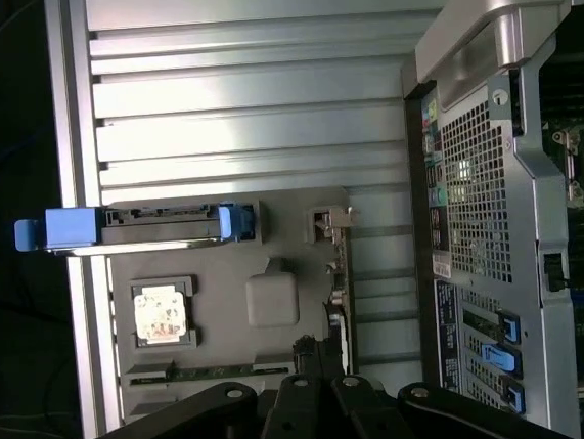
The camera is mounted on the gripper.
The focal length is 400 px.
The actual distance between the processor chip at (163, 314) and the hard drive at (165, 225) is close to 16 cm.
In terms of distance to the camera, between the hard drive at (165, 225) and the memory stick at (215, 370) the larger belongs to the memory stick.
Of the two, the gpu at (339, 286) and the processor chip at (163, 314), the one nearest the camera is the gpu.
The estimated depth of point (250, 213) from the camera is 32 cm.
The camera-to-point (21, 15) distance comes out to 127 cm.
